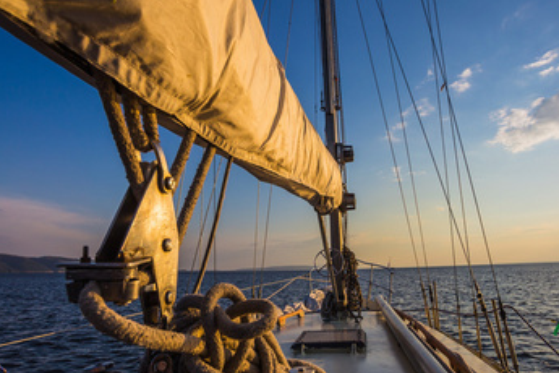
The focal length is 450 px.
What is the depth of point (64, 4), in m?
0.894
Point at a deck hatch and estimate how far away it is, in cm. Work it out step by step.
Position in the image: (331, 341)
Edge pixels: (292, 344), (365, 339)
Span in pixels = sqrt((365 - 292)**2 + (344 - 339)**2) = 73 px
True span ~ 52.0 cm
Depth = focal length * true span / span in pixels = 450 * 52.0 / 73 = 320.5 cm
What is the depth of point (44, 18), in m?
0.885
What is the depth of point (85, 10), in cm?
91.6
